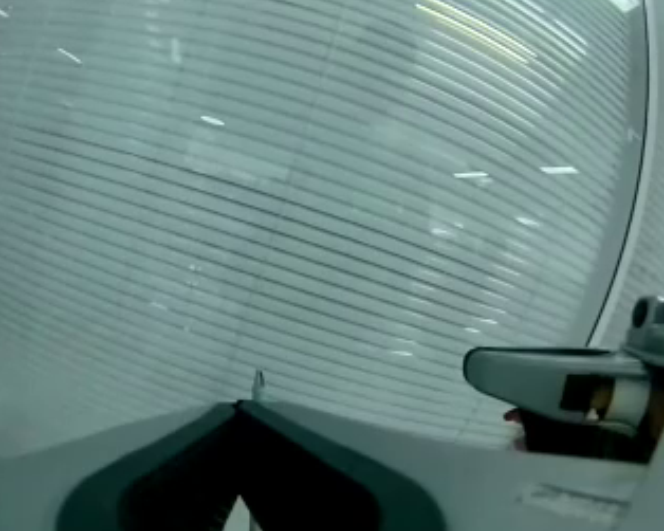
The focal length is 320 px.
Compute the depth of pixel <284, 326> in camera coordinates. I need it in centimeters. 47.9 centimeters
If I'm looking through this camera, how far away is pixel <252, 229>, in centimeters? 44.1 centimeters
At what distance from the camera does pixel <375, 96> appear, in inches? 17.3 inches
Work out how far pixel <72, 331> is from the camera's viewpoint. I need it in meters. 0.408 meters
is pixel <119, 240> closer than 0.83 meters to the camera Yes
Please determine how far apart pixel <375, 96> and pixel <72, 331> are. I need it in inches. 24.0 inches
